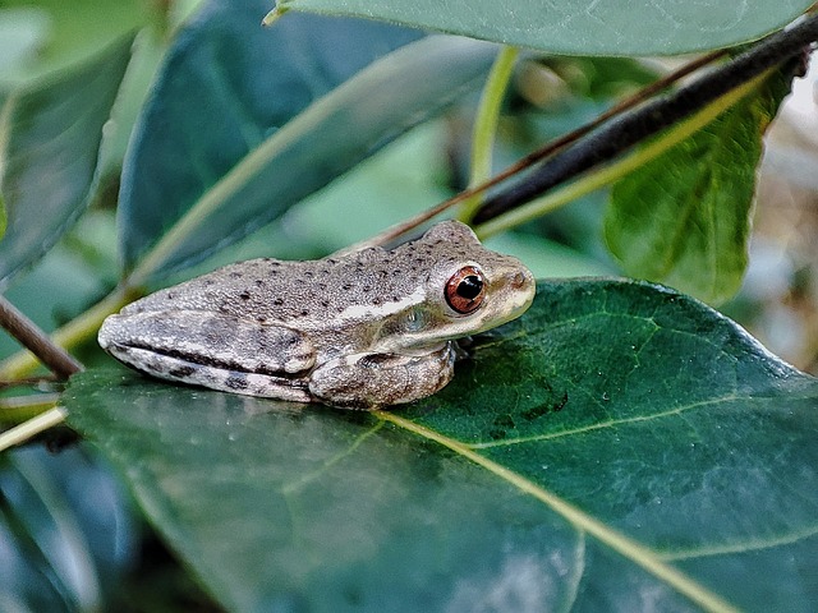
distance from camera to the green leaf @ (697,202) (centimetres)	10
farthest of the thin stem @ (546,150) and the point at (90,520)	point at (90,520)
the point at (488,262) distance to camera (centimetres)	10
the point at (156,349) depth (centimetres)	9
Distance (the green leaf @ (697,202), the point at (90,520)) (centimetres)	7
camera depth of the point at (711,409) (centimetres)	8
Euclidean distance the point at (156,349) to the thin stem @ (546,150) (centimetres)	3
